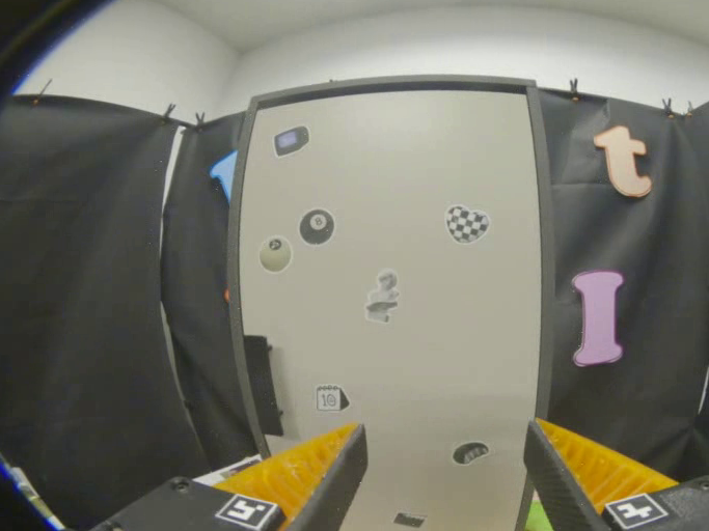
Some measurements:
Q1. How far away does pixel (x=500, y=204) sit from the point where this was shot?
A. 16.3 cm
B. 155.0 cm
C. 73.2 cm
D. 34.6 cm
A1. D

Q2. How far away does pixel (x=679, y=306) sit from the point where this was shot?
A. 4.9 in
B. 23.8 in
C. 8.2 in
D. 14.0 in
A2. B

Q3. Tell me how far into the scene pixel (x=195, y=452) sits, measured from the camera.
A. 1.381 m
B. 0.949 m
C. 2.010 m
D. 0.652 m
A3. B

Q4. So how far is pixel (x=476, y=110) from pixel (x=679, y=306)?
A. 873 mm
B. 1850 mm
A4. A

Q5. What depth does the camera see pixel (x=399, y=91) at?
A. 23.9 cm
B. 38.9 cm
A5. B

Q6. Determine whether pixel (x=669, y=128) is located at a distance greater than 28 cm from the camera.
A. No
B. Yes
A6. B

